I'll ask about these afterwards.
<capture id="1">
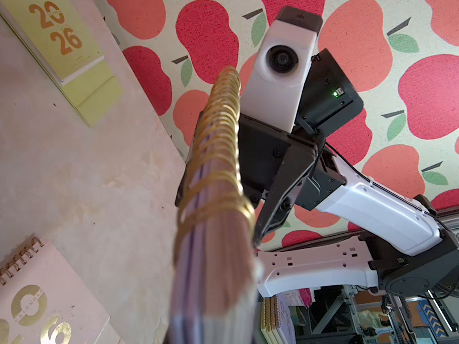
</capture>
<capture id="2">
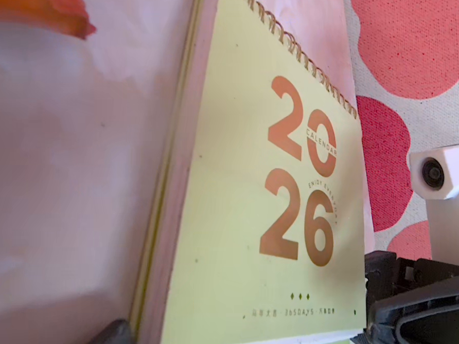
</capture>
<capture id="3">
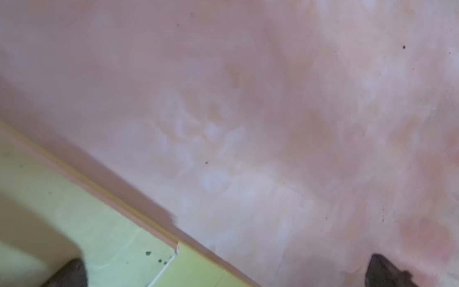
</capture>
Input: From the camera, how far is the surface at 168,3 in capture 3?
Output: The surface at 168,3 in capture 3 sits about 9.7 centimetres away.
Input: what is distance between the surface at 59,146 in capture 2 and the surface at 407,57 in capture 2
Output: Best guess: 39.9 centimetres.
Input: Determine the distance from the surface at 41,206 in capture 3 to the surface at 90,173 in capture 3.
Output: The distance is about 1.7 centimetres.
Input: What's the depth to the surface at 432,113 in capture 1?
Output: It's 65.4 centimetres away.
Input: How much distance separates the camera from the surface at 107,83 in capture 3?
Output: Maybe 9.5 centimetres.
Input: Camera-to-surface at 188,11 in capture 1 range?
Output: Looks like 60.3 centimetres.
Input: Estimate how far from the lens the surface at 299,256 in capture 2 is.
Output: Looks like 15.3 centimetres.
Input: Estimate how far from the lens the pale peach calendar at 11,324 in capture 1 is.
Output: About 25.4 centimetres.
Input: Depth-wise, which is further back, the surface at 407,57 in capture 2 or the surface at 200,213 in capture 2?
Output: Farther: the surface at 407,57 in capture 2
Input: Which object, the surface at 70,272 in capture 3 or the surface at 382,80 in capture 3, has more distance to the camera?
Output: the surface at 382,80 in capture 3
